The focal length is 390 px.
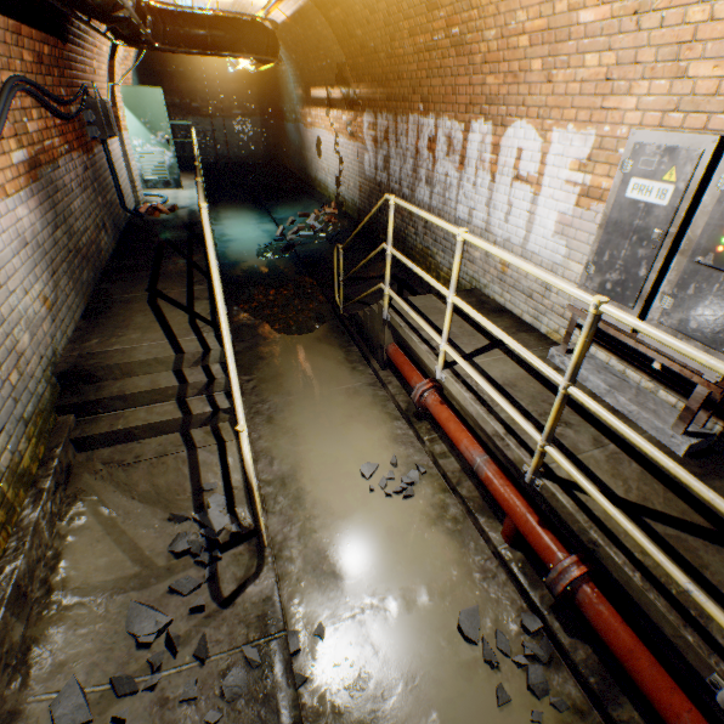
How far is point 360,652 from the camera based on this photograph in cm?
256

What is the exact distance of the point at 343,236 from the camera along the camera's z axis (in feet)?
29.4

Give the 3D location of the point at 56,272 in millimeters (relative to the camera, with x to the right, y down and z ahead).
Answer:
(-2898, -851, 3765)

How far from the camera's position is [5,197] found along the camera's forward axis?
9.98 feet

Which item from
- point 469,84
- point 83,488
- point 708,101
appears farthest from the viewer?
point 469,84

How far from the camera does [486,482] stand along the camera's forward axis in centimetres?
316

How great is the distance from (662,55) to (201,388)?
4.30 m

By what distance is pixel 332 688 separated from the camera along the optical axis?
7.90 ft

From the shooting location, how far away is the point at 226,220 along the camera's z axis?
11.3 m

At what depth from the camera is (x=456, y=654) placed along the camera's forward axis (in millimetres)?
2556

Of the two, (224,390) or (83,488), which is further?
(224,390)

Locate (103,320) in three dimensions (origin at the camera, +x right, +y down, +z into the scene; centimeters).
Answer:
(-271, -44, 416)

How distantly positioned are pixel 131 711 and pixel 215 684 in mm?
415

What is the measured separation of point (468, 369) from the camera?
10.1 ft

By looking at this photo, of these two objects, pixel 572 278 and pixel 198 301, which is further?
pixel 198 301

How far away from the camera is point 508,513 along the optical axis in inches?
116

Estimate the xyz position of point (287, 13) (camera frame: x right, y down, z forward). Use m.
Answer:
(-1.52, -7.16, 7.97)

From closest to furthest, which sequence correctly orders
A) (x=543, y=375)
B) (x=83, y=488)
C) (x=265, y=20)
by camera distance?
(x=83, y=488) < (x=543, y=375) < (x=265, y=20)

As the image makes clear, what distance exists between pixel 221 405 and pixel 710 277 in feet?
12.3

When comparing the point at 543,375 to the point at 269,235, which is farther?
the point at 269,235

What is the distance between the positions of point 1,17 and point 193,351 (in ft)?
9.68

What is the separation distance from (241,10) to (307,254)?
657 cm

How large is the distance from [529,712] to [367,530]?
1516 mm
